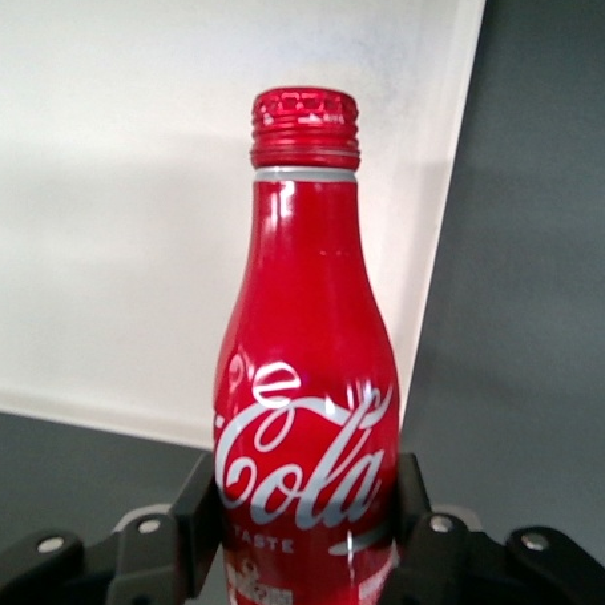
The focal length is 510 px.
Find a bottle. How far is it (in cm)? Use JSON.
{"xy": [306, 394], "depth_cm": 11.5}
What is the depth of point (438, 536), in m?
0.10
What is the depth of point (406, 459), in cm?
14.1
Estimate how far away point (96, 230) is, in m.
0.26
